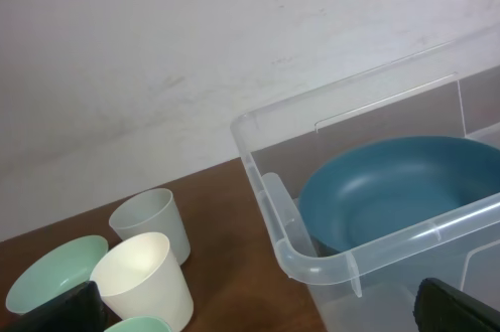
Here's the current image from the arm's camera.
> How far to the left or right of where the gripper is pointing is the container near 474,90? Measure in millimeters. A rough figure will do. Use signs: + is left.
-272
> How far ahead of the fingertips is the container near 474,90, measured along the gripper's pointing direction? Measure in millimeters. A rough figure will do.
358
